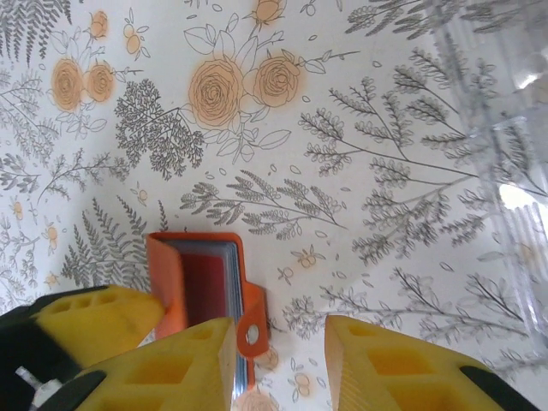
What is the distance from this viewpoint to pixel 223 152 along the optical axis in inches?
7.88

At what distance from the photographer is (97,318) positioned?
0.183 meters

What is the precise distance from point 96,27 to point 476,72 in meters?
0.248

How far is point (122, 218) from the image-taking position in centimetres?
25.0

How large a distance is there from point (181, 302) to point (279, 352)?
65 mm

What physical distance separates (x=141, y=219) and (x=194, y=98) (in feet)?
0.315

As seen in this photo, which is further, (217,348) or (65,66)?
(65,66)

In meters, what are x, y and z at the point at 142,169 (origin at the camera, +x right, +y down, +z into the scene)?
(-0.094, -0.025, 0.234)

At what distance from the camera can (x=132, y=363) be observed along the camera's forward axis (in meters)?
0.067

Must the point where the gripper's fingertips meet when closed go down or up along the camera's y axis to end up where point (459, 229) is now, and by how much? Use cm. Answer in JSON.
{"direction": "up", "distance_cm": 2.5}

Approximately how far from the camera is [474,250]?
145 millimetres

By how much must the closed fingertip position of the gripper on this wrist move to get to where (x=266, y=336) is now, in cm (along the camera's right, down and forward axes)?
(-0.7, 4.1, 10.1)

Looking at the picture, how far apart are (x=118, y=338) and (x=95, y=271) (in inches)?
4.04

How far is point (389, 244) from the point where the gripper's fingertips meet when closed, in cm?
8.8

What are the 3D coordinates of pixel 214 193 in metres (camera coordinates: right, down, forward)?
(-0.038, -0.007, 0.207)

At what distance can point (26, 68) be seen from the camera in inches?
11.24

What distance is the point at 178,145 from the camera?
0.216 metres

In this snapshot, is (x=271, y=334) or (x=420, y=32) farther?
(x=271, y=334)

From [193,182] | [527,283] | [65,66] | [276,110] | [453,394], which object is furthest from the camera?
[65,66]

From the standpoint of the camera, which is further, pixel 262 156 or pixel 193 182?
pixel 193 182

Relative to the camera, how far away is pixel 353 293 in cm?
17.3

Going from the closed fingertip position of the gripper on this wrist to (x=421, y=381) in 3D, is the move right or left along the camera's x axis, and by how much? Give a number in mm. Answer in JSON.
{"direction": "right", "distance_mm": 25}

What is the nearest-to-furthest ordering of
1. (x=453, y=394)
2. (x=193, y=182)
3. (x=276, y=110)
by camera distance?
(x=453, y=394) → (x=276, y=110) → (x=193, y=182)

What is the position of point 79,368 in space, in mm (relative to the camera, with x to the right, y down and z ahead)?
(-113, 93, 189)

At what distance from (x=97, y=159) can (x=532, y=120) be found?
27.0 cm

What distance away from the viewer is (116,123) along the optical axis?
0.789 ft

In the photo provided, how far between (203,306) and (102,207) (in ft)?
0.402
